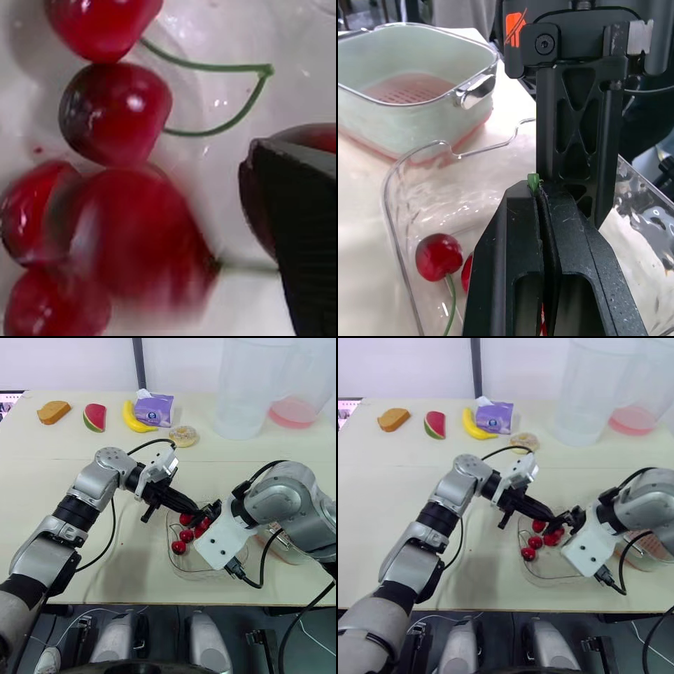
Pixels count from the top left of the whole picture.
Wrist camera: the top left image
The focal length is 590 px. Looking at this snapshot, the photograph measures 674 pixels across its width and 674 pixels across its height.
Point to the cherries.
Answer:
(141,240)

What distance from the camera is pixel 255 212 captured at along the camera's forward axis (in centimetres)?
11.7

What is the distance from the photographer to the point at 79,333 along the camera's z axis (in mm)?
174

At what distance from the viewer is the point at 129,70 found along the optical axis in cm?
16.3

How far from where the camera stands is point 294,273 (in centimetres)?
9.7

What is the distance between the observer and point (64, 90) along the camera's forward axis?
17.4 cm

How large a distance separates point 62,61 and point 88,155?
0.029m

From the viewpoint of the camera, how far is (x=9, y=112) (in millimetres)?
167

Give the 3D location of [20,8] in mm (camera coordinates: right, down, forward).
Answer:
(-41, -44, 159)

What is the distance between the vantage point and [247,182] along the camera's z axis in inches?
4.77

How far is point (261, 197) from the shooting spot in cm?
11.2

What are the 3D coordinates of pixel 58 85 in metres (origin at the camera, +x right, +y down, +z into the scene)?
(-0.032, -0.024, 0.172)
